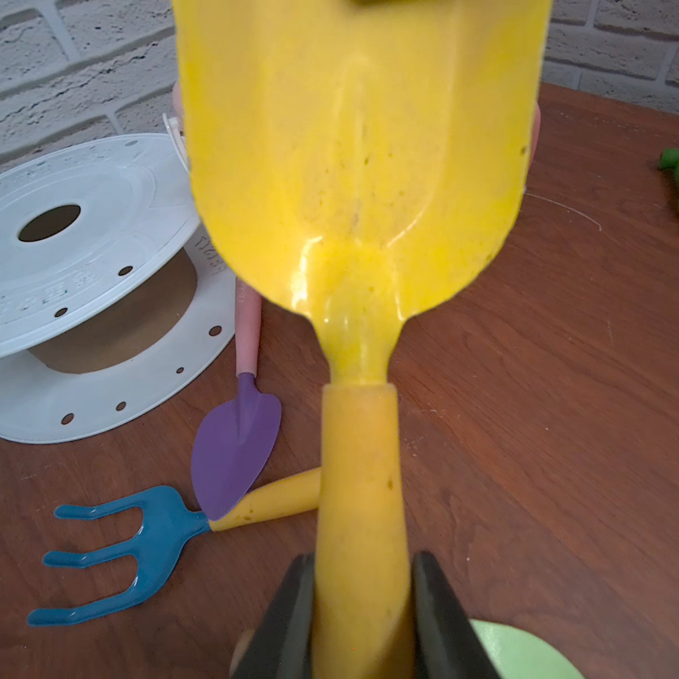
Prompt: Comparing closeness to the camera, which of these claims is accurate: the yellow scoop at 361,107 is nearer or the purple trowel at 236,432 is nearer?
Response: The yellow scoop is nearer.

Prompt: Lowering the maximum range of a depth filter until one of the purple trowel at 236,432 or the yellow scoop at 361,107 is dropped, which goes first?
Response: The purple trowel.

Prompt: If the picture were flipped upside down, would the yellow scoop at 361,107 be below the purple trowel at 236,432?
Response: Yes.

Prompt: For a person facing the camera, which one is on their left, the purple trowel at 236,432 or the yellow scoop at 361,107?
Response: The yellow scoop.

Prompt: A scanner reads this picture one horizontal line at a time, beginning with the bottom line. Which of the purple trowel at 236,432 or the yellow scoop at 361,107 does it reach first?
Response: The purple trowel.

Prompt: To keep the purple trowel at 236,432 in view, which half of the photo should you cover, the right or left?
Response: Right.

